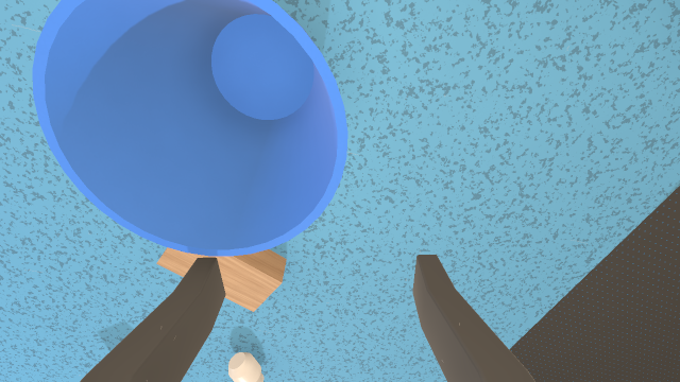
Which is the more faraway one, the cup at (192, 119) or the spot at (350, 159)? spot at (350, 159)
Which is further into the scene, the block at (236, 274) or the spot at (377, 50)? block at (236, 274)
Find the depth of the plug at (244, 368). Use centimeters. Digits only. 29.7
Is the separation between the spot at (89, 32) and the camera under 20 centimetres? (Y/N) Y
The spot at (160, 85) — depth, in centimeters? Digits only. 14.5
